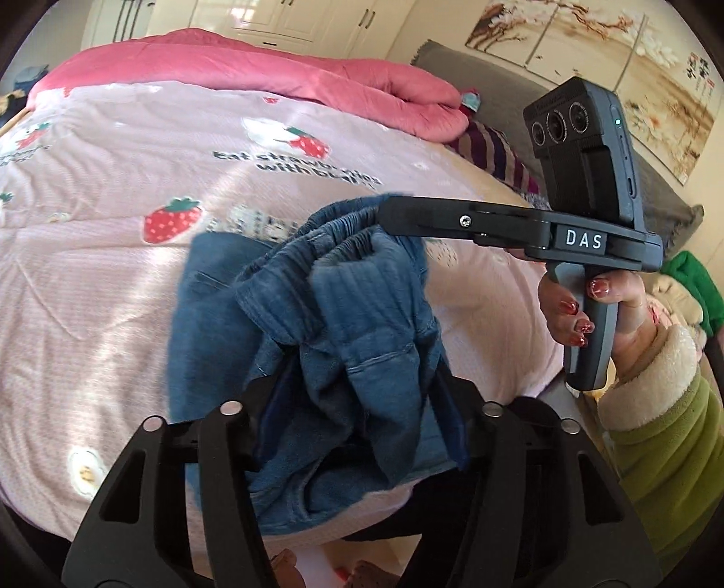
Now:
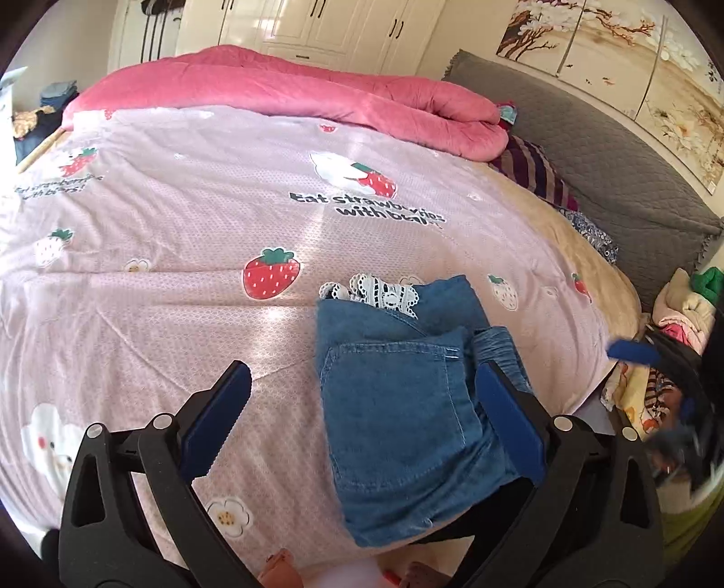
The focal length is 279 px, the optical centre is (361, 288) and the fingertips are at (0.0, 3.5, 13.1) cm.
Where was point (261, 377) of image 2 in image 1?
[134, 318]
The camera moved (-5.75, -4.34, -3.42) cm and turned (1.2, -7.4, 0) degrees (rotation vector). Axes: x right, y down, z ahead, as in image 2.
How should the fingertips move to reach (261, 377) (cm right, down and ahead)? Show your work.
Match in image 1: (134, 318)
Lens distortion: too large to triangulate
Depth ~ 19.1 cm
Right of the camera ~ -7.4 cm
Down from the camera ~ 6.6 cm
From the fingertips = (right, down, depth) - fingertips = (-7.4, 6.6, 19.1) - (0.0, 3.5, 13.1) = (-7.4, 3.1, 6.0) cm
Between the fingers? no
